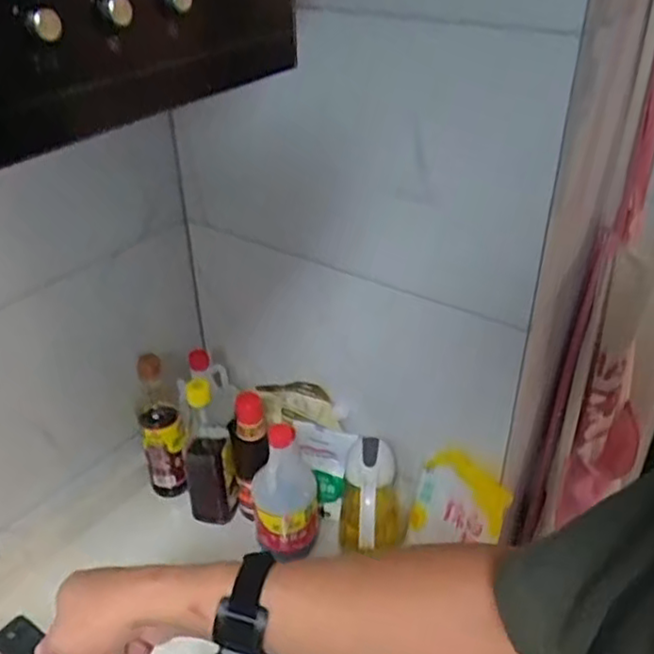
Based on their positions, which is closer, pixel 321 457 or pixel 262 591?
pixel 262 591

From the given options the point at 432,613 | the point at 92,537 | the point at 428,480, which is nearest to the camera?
the point at 432,613

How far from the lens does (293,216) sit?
39.48 inches

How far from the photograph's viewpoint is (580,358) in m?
1.038

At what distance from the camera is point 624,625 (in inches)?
11.87

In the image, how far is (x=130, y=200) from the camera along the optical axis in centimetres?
104.5

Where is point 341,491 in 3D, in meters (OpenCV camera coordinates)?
(0.023, 0.253, 1.050)

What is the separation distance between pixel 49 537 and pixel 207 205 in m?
0.548

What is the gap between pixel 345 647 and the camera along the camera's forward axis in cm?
45.7

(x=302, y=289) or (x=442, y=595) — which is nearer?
(x=442, y=595)

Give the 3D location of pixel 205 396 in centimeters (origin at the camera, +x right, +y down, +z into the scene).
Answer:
(-17.8, 10.2, 100.1)

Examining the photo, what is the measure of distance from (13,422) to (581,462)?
2.816 feet

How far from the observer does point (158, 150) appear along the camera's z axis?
999mm

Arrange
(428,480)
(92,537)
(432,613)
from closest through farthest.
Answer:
(432,613) → (428,480) → (92,537)

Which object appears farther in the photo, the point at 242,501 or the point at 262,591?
the point at 242,501

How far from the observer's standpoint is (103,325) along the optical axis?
42.46 inches

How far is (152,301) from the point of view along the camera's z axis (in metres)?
1.117

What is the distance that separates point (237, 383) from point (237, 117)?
0.482m

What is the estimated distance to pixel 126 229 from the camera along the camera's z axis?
1.062m

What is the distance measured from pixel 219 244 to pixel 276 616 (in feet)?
2.313

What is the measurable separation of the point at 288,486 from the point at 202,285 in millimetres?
377

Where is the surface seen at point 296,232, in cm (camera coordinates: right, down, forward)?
(-4.6, -14.2, 102.4)

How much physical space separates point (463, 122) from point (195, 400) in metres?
0.533
